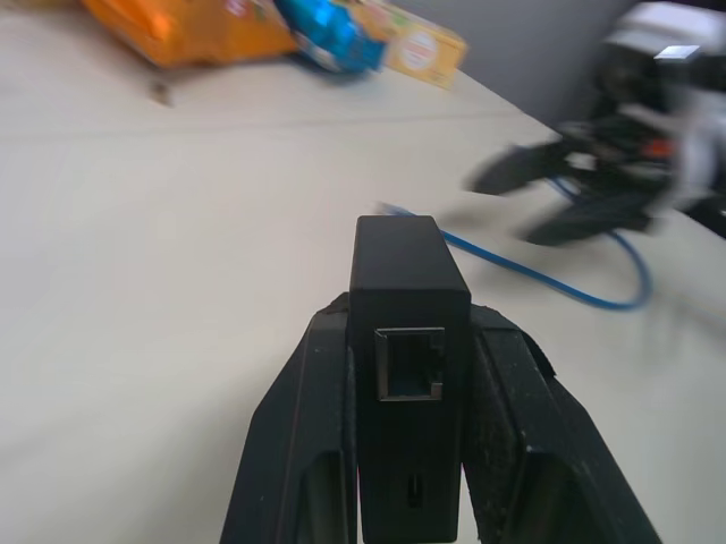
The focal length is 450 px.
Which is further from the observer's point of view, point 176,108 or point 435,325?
point 176,108

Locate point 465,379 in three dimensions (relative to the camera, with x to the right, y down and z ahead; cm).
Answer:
(1.7, 1.7, 7.4)

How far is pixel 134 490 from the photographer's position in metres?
0.131

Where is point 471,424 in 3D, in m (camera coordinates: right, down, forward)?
(0.018, 0.025, 0.075)

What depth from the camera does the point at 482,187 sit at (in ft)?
0.919

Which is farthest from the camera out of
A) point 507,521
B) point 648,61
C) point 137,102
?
point 137,102

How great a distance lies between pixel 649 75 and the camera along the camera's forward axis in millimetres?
220

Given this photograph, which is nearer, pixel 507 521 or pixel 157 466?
pixel 507 521

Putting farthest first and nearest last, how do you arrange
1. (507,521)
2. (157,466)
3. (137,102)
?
(137,102), (157,466), (507,521)

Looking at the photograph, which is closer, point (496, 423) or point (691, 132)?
point (496, 423)

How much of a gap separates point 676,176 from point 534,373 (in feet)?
0.770

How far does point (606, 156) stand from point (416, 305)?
25.5cm

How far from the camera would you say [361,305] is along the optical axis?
0.235ft

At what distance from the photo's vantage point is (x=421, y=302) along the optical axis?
7.1 cm

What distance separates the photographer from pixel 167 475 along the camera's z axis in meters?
0.137

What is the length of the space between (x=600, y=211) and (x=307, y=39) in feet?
1.085

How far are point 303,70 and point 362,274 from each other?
1.421ft

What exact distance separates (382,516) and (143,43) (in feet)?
1.093

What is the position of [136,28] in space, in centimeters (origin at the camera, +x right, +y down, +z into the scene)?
(-15.2, -16.5, 30.0)

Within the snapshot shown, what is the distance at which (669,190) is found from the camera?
245 millimetres

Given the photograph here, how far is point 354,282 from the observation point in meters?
0.074

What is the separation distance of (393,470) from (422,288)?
0.109 feet

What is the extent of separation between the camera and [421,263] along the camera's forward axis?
0.268ft
